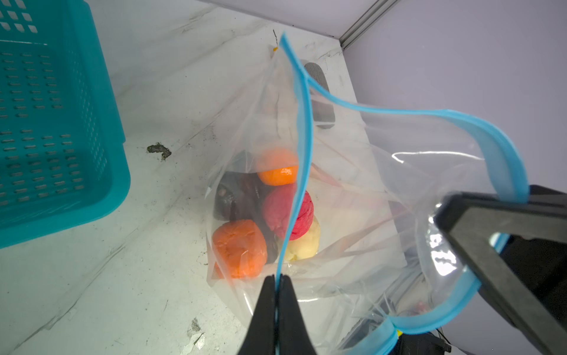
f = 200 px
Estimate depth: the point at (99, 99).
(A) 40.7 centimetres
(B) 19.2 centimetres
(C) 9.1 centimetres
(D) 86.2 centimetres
(B)

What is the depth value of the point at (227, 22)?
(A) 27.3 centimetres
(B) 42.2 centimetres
(B)

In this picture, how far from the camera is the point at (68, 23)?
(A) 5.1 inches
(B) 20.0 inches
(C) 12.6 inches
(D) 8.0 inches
(D)

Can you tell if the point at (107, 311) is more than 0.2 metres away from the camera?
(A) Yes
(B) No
(A)

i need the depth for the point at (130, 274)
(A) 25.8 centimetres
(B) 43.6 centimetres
(A)

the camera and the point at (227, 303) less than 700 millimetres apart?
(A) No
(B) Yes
(B)

